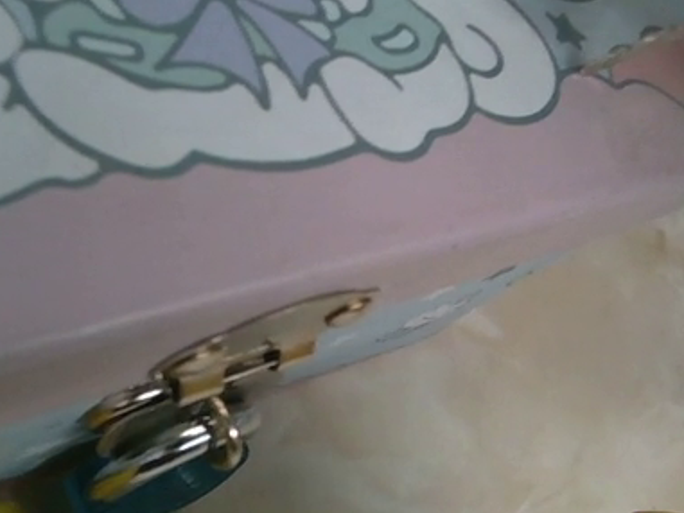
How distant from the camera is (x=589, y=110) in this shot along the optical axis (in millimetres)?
80

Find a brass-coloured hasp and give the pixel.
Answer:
(268, 339)

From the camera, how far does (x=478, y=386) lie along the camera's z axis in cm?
15.4

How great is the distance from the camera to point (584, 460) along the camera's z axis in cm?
16.0

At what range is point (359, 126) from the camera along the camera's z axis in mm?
63

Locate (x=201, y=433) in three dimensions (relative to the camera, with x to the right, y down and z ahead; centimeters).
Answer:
(-1.7, 2.1, 8.4)

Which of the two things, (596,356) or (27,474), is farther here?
(596,356)

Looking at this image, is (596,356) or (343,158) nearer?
(343,158)

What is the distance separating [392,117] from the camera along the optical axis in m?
0.066

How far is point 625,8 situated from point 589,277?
10.8 centimetres

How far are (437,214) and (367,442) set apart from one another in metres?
0.081

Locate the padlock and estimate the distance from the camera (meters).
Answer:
(142,481), 0.085 meters

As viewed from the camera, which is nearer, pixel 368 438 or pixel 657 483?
pixel 368 438

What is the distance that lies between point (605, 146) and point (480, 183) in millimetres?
21

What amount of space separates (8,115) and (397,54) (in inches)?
1.44

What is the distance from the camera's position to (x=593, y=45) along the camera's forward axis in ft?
0.283

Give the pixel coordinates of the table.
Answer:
(512, 442)

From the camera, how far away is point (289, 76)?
62 mm

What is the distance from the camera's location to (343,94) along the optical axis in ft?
0.210

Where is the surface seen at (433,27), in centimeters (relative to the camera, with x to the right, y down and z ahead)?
(0.9, -2.3, 7.3)
